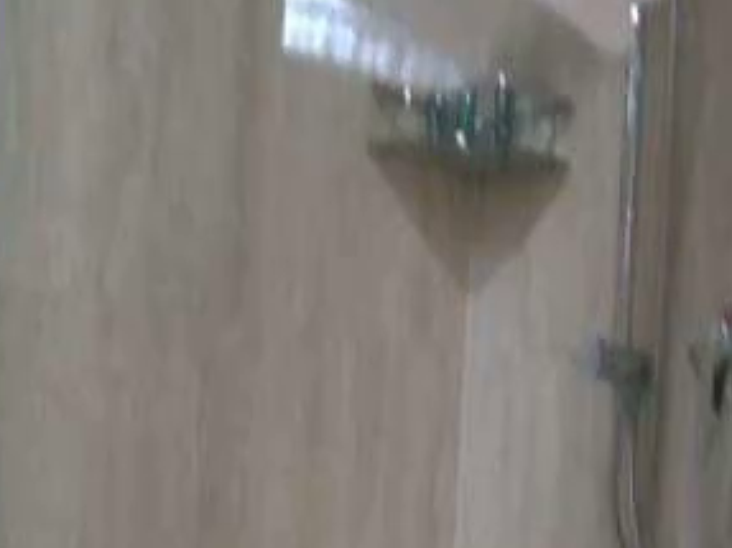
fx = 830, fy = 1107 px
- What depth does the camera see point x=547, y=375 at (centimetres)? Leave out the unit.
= 100.0
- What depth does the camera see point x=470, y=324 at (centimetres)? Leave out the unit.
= 107.8
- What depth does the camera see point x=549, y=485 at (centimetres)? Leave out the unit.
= 96.4
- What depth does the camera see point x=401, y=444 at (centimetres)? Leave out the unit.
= 103.2
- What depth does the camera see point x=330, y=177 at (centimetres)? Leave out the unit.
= 100.9
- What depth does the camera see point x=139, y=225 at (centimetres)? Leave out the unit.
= 85.5
